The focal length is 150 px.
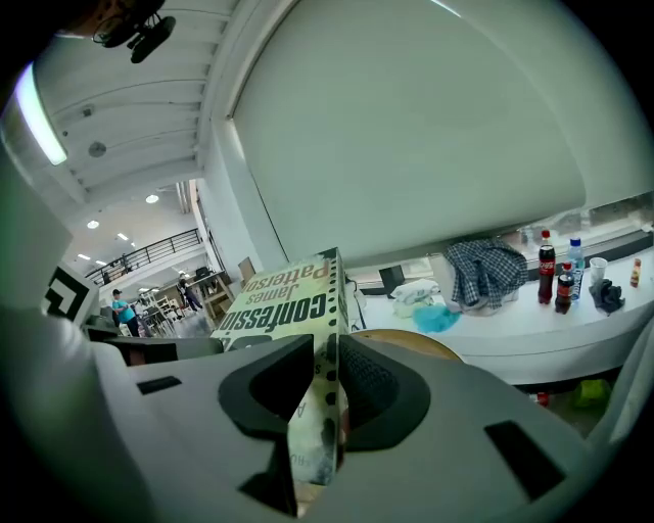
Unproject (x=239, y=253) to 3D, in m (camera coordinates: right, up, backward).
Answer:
(-1.031, 0.050, -1.714)

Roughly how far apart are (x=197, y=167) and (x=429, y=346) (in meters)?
3.227

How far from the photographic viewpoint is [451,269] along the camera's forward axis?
0.455m

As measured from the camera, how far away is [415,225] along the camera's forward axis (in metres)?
0.532

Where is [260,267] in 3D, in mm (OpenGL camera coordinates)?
(-596, -84, -1342)

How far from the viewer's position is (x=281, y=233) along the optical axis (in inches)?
51.09

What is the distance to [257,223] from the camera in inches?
51.81

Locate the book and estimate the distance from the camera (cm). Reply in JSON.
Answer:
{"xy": [281, 295], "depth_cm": 16.0}

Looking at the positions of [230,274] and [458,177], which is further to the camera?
[230,274]

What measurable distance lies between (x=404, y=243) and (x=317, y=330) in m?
0.592

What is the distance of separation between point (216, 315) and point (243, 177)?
9.131ft

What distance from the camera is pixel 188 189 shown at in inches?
192.13

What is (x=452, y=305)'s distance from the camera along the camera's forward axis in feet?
1.581

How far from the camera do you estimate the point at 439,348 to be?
0.339m

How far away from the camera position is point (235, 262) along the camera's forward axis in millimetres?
2043

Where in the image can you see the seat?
[409, 342]

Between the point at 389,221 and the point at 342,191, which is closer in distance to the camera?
the point at 389,221

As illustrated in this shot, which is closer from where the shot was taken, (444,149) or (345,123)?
(444,149)

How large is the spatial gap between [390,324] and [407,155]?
686mm
